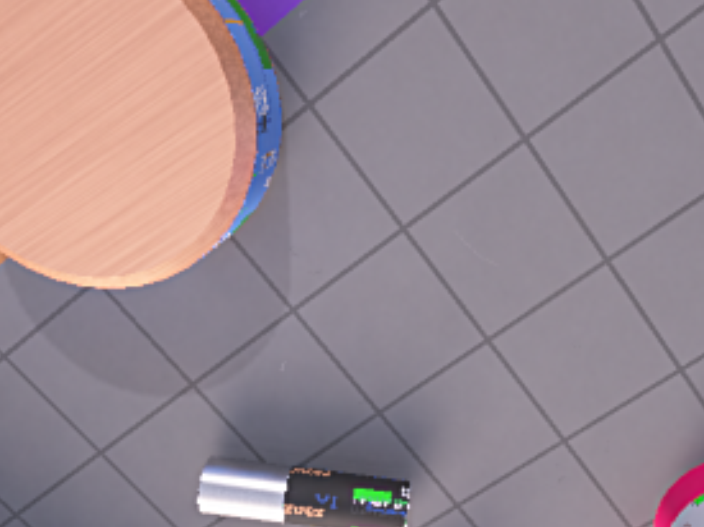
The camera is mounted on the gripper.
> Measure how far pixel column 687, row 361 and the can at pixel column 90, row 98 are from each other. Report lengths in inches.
approximately 7.0 inches
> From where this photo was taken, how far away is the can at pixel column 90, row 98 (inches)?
approximately 7.8 inches
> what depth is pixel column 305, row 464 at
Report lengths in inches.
approximately 10.0 inches
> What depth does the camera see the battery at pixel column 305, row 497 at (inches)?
approximately 9.4 inches
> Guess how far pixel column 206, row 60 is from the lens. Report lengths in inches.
approximately 7.5 inches
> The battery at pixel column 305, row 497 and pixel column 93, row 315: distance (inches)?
approximately 3.4 inches
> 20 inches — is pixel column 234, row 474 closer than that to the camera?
yes
